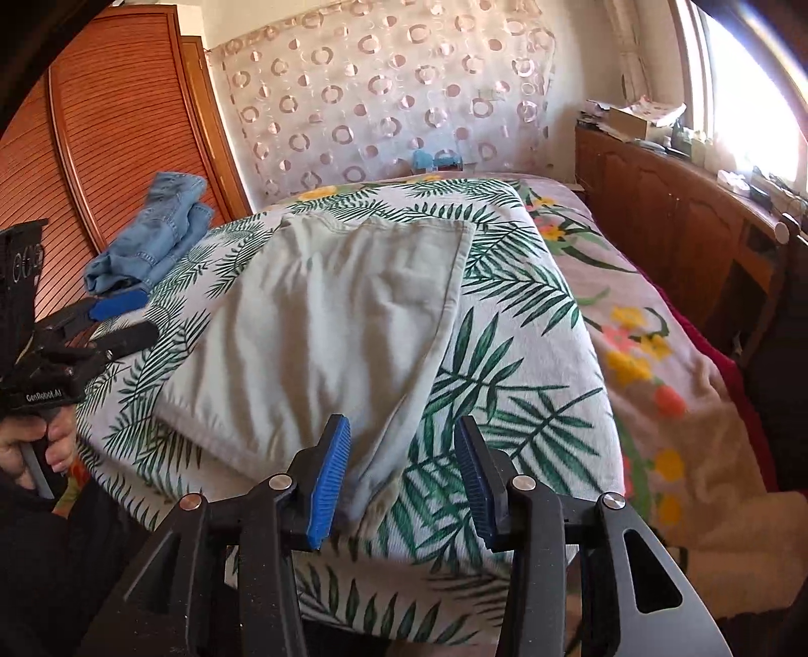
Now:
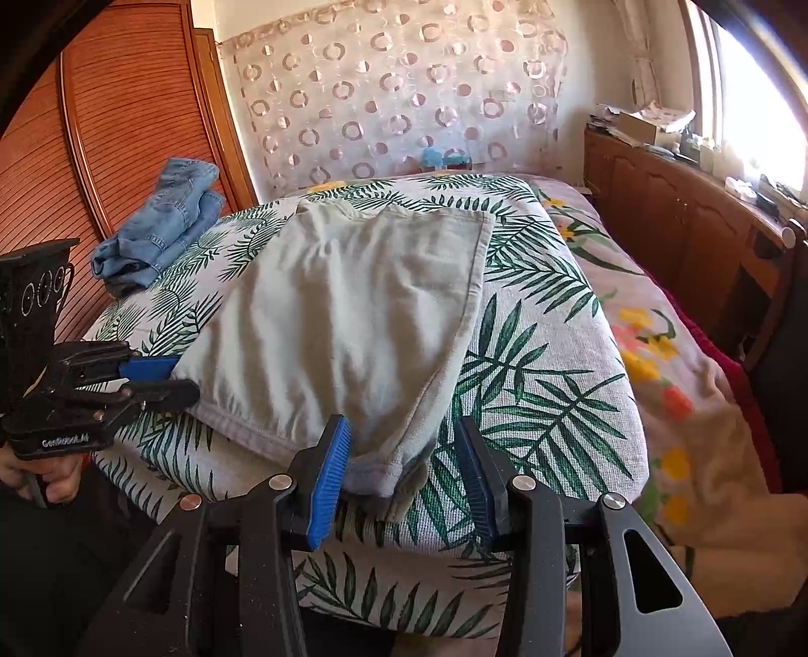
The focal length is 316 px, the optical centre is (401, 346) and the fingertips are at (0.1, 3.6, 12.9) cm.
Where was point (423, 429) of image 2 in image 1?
[390, 454]
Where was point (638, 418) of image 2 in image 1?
[614, 433]
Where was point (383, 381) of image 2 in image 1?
[355, 404]
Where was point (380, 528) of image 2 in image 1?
[353, 545]
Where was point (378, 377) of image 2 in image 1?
[351, 400]
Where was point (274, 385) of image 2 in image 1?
[255, 406]
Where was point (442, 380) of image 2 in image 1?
[410, 404]
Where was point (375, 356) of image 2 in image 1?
[349, 378]
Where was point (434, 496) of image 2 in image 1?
[404, 514]
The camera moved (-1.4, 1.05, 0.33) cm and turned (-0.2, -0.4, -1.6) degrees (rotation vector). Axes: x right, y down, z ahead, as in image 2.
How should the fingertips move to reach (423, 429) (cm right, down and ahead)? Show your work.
Match in image 1: (390, 454)
Lens distortion: small
Without the rotation = (390, 454) rotated by (0.2, 0.4, 1.6) degrees = (389, 452)
Shift in x = 389 - 423 = -34 px
Pixels from centre = 389 - 401 = -12 px
Depth = (focal length * move right - pixels from centre * move ahead) / shift = (316 * (-1.4) - (-12) * 0.33) / (-34) = (-442.4 - (-3.96)) / (-34) = -438.44 / (-34) = 12.9 cm
Right of the camera = (x - centre x) * depth / focal length = (423 - 401) * 12.9 / 316 = 0.9 cm
Down from the camera = (y - centre y) * depth / focal length = (429 - 346) * 12.9 / 316 = 3.4 cm
From the fingertips = (right, down, depth) - fingertips = (0.9, 3.4, 12.9) - (0.1, 3.6, 12.9) = (0.8, -0.2, 0.0) cm
Would the fingertips close on that exact spot? yes
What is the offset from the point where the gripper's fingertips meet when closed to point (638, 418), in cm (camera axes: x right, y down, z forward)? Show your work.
Match in image 1: (614, 433)
Lens distortion: too large to triangulate
Depth by eye ≈ 12.8 cm
Right of the camera ≈ 12.4 cm
Down from the camera ≈ 3.7 cm
From the fingertips = (right, down, depth) - fingertips = (12.4, 3.7, 12.8) - (0.1, 3.6, 12.9) = (12.3, 0.1, -0.1) cm
Would the fingertips close on that exact spot? no
